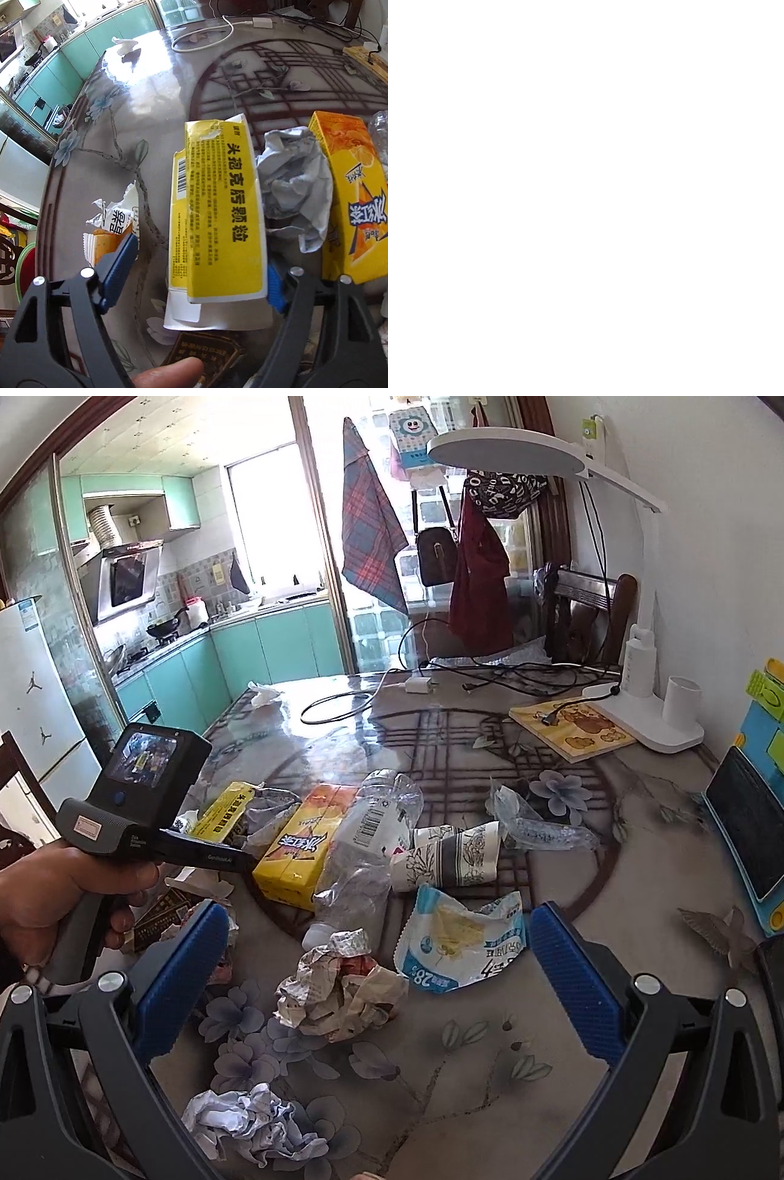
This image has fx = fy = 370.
In camera coordinates, the crumpled printed paper seen at (341, 993) has a depth of 20.2 centimeters.
Seen from the camera, the spot at pixel (619, 660) lies at a depth of 66.8 centimeters.
The camera is separated from the spot at pixel (610, 596) by 61.6 centimeters.
The range from the camera to the spot at pixel (629, 690) is 50.8 centimeters.
